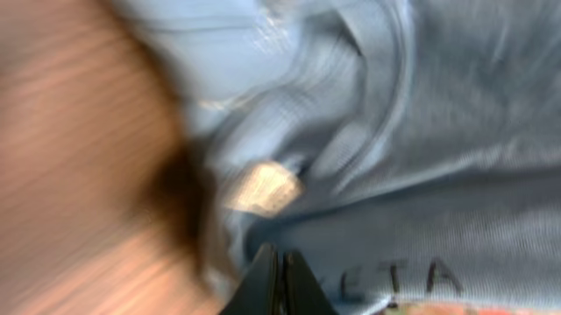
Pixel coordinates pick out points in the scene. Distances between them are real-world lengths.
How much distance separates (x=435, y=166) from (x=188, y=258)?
165mm

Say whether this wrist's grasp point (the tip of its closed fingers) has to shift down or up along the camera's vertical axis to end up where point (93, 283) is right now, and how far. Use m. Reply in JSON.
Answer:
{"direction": "down", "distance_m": 0.033}

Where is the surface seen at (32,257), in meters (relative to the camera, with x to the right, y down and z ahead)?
(-0.114, 0.045, 0.129)

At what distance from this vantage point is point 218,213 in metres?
0.152

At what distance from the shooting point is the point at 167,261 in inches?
7.15

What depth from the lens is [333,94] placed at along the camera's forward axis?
0.167 meters

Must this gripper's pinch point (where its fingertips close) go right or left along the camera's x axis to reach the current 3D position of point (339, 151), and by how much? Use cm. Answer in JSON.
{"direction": "right", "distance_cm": 3.5}

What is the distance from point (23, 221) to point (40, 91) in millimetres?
58

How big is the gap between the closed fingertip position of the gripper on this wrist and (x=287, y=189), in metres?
0.075

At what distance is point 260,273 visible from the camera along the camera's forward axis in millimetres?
72

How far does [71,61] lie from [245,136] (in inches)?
3.42

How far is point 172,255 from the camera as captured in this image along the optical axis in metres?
0.183

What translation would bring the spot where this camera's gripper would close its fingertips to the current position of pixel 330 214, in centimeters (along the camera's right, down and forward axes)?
(2.9, -0.2, 6.4)

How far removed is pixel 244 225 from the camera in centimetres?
16.1

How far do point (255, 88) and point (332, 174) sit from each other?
6.6 cm

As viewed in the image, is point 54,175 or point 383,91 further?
point 383,91

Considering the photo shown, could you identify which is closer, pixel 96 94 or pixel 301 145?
pixel 96 94

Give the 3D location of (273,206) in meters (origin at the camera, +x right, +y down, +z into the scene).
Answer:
(-0.005, 0.028, 0.166)

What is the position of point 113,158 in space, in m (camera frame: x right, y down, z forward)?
(-0.088, 0.000, 0.148)

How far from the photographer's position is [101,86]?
0.452 feet

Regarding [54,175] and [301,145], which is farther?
[301,145]

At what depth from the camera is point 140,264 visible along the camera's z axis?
168mm

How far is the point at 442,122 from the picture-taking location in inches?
6.26

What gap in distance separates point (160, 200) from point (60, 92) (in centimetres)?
7.6

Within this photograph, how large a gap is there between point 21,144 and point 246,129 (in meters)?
0.099
